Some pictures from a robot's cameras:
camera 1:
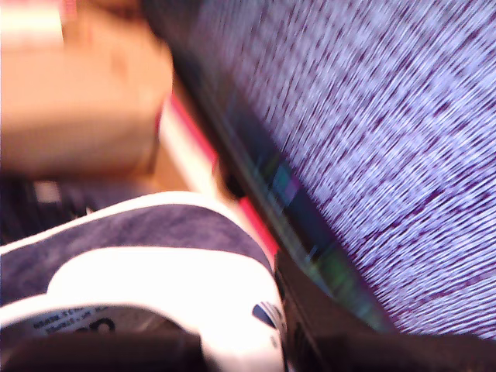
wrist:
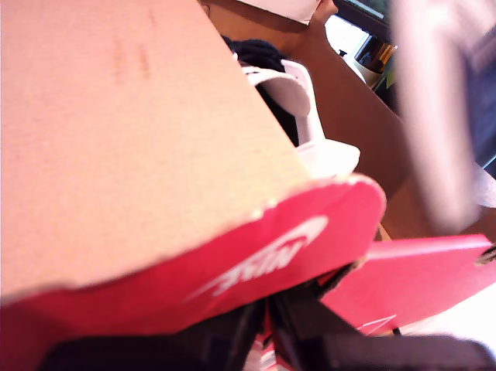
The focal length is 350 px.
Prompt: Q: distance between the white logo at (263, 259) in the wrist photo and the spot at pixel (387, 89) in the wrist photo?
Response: ~63.2 cm

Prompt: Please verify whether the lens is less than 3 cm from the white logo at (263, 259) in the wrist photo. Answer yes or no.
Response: no

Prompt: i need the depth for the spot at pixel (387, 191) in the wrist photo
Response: ~32.7 cm

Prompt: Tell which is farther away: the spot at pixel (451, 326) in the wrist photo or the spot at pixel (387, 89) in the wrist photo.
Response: the spot at pixel (387, 89) in the wrist photo

